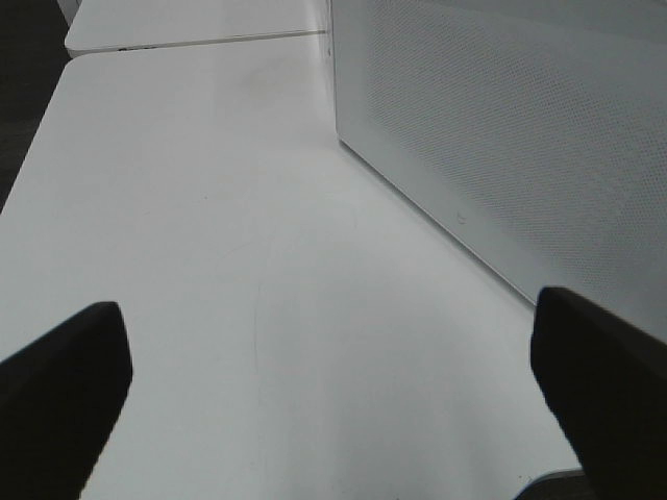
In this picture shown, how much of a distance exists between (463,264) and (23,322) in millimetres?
311

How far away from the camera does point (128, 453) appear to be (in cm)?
29.6

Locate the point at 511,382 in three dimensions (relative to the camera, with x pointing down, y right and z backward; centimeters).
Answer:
(9.3, 10.7, -30.8)

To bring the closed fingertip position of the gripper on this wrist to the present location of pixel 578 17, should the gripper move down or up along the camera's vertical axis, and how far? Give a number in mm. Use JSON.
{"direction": "up", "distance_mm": 127}

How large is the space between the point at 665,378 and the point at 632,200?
196mm

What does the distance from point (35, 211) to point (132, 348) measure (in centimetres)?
17.8

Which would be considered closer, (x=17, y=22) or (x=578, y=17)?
(x=578, y=17)

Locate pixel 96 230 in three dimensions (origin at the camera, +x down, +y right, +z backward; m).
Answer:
(0.003, -0.190, -0.418)

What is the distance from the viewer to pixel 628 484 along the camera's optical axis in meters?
0.090

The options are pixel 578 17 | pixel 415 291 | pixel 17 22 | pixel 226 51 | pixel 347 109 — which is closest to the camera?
pixel 578 17

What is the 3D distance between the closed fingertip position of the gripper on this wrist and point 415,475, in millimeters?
192

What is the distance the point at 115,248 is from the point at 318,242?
0.159 metres

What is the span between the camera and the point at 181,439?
300 mm

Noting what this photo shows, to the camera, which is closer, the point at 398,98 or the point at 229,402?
the point at 229,402

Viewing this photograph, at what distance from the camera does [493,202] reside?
1.116 ft

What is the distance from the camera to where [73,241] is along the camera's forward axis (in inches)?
16.19

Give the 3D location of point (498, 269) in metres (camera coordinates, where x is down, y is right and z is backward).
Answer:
(0.030, 0.118, -0.365)

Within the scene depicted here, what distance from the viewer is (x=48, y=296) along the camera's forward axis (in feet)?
1.231

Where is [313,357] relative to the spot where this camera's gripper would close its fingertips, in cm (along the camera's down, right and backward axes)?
(5.2, -1.2, -20.7)

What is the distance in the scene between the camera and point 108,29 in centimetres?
67.8

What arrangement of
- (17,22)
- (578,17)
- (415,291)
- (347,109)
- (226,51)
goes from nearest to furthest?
(578,17) < (415,291) < (347,109) < (226,51) < (17,22)

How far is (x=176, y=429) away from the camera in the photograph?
11.95 inches

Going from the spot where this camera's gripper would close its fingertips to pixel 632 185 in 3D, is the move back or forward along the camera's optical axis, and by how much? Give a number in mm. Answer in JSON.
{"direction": "forward", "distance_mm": 126}

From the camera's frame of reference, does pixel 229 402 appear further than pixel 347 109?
No

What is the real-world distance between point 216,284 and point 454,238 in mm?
184

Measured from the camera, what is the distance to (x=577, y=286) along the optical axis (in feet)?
1.008

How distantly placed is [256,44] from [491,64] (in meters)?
0.393
